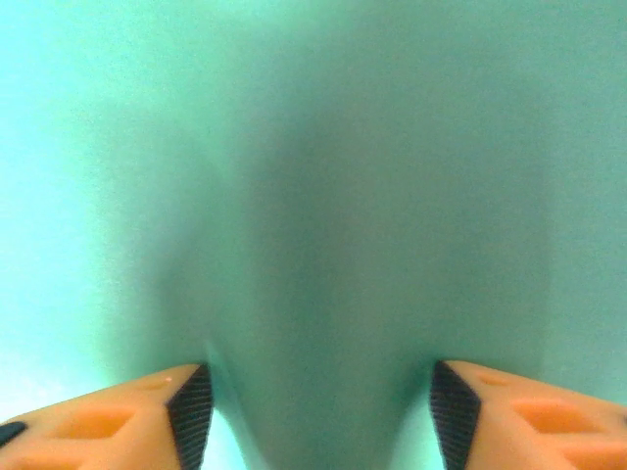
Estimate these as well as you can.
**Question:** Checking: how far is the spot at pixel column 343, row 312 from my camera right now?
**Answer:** 8.7 centimetres.

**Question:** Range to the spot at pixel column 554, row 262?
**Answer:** 8.2 centimetres.

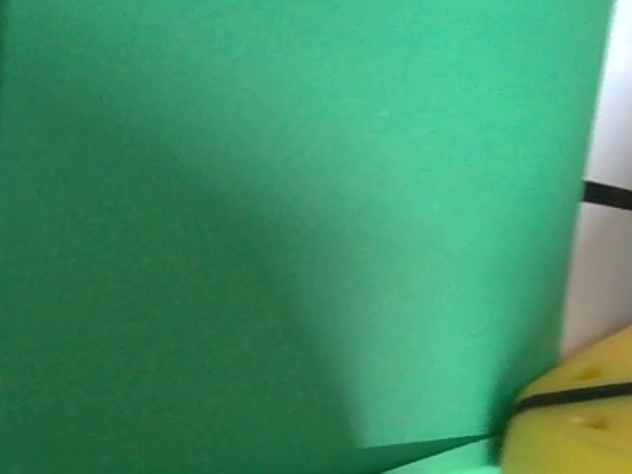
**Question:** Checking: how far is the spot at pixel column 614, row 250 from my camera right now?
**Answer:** 12.6 centimetres.

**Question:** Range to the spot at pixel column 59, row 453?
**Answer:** 7.3 centimetres.

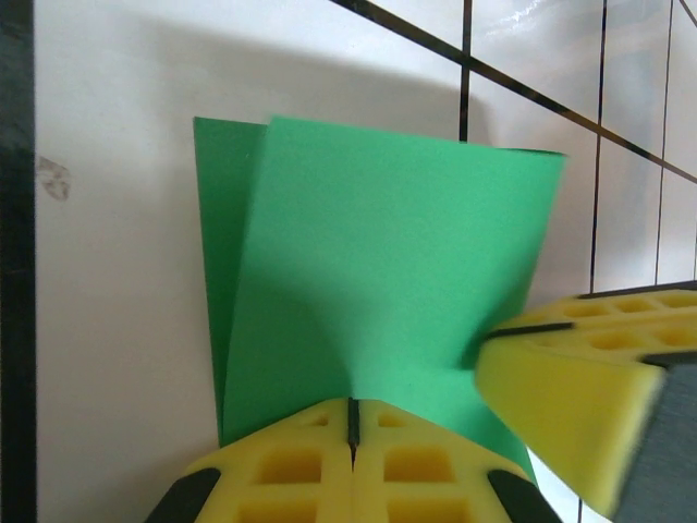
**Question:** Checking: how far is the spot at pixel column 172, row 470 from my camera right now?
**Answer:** 7.3 centimetres.

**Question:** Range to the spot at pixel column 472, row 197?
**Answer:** 10.4 centimetres.

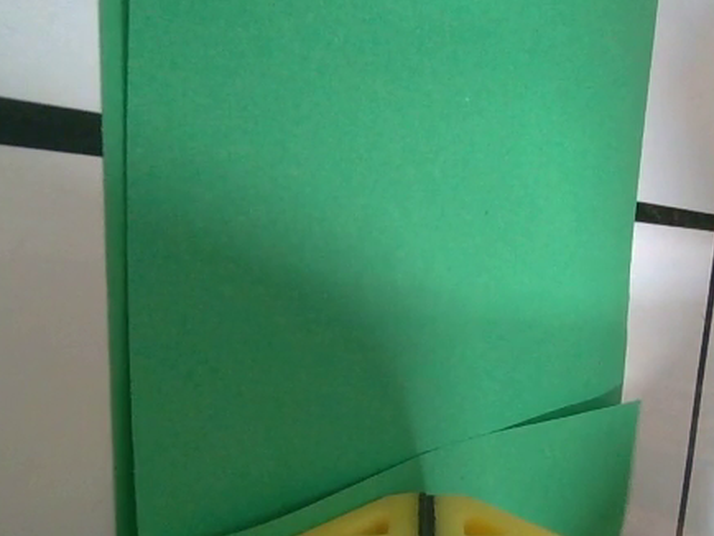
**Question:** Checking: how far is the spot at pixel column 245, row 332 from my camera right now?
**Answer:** 7.4 centimetres.

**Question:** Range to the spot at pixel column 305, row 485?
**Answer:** 8.1 centimetres.

